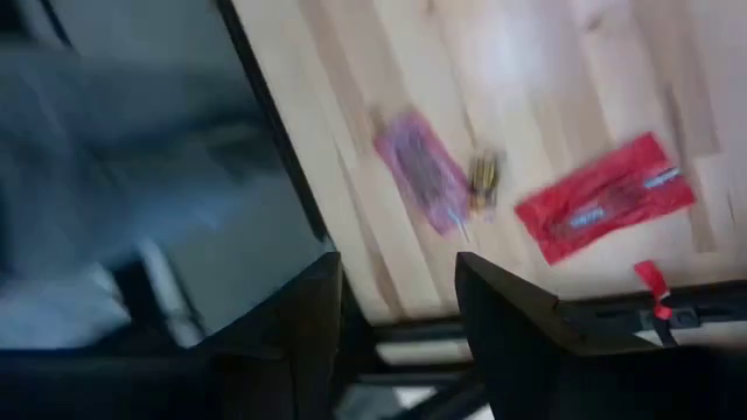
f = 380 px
Asked to hand over the right-hand one of the two as seen in the picture, which would you give, the red packet at x=626, y=190 or the pink packet at x=428, y=175? Return JSON. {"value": "the red packet"}
If the photo were rotated a quarter turn counterclockwise, would the red packet at x=626, y=190 end up nearer the bottom or top? Return JSON. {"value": "top"}
